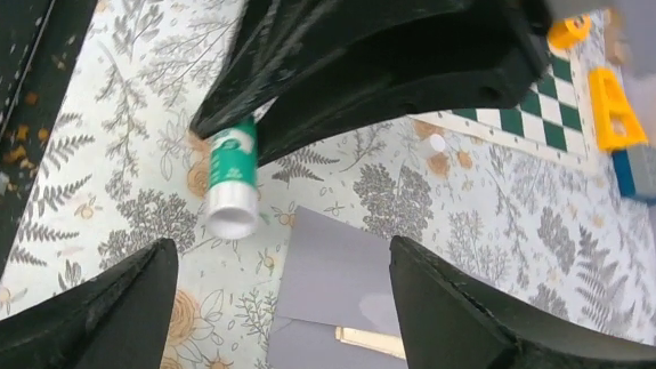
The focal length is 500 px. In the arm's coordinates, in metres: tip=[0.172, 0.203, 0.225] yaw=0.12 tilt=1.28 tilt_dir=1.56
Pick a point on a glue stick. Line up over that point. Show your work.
Glue stick: at (231, 199)
Where the gripper would land: (149, 324)
Gap right in the picture: about -0.008 m, ignoring height (the point only appears right of the landing spot because of the viewpoint)
Gap up in the picture: about 0.024 m
Picture right, in the arm's axes = (cos(yaw), sin(yaw)) = (cos(0.12), sin(0.12)) = (0.993, 0.120)
Picture up, in the arm's axes = (-sin(yaw), cos(yaw)) = (-0.120, 0.993)
Move = gap right * picture right + gap up * picture up = -0.008 * (0.993, 0.120) + 0.024 * (-0.120, 0.993) = (-0.011, 0.023) m
Target = tip + move = (0.172, 0.203) + (-0.011, 0.023) = (0.161, 0.226) m
Length of the move = sqrt((-0.011)^2 + 0.023^2) = 0.025 m
Lined up before moving (within 0.02 m)? 0.025 >= 0.02, so no
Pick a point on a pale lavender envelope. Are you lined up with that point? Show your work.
Pale lavender envelope: at (334, 286)
Where the gripper would land: (149, 324)
Gap right in the picture: about 0.147 m
Gap up in the picture: about 0.038 m
Picture right, in the arm's axes = (cos(yaw), sin(yaw)) = (cos(0.12), sin(0.12)) = (0.993, 0.120)
Picture up, in the arm's axes = (-sin(yaw), cos(yaw)) = (-0.120, 0.993)
Move = gap right * picture right + gap up * picture up = 0.147 * (0.993, 0.120) + 0.038 * (-0.120, 0.993) = (0.141, 0.055) m
Target = tip + move = (0.172, 0.203) + (0.141, 0.055) = (0.313, 0.258) m
Length of the move = sqrt(0.141^2 + 0.055^2) = 0.151 m
Lined up (within 0.02 m)? 0.151 >= 0.02, so no
